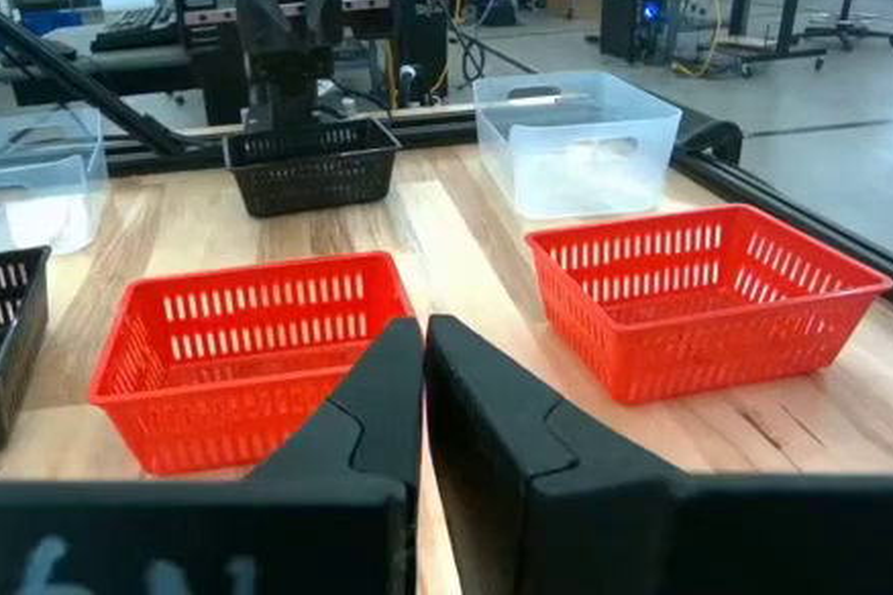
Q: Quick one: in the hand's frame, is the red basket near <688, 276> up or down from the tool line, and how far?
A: 0.116 metres down
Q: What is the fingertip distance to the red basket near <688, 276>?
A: ~0.371 metres
